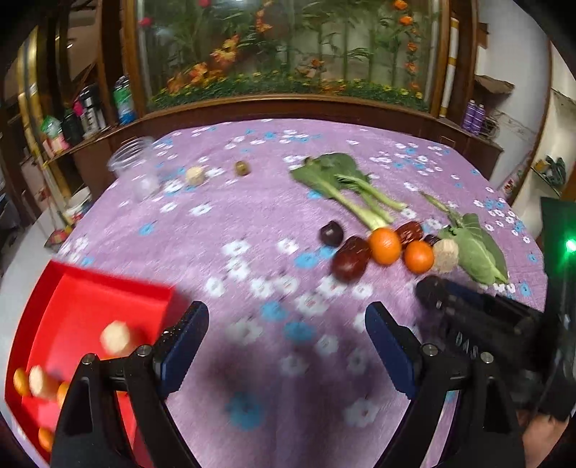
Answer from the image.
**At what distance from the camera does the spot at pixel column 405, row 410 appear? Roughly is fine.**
Approximately 113 mm

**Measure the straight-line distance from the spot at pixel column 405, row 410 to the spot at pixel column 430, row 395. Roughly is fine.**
Approximately 113 mm

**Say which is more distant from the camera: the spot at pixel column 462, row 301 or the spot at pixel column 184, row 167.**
The spot at pixel column 184, row 167

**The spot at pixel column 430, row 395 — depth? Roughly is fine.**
Approximately 45 mm

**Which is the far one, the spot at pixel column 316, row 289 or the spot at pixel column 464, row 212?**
The spot at pixel column 464, row 212

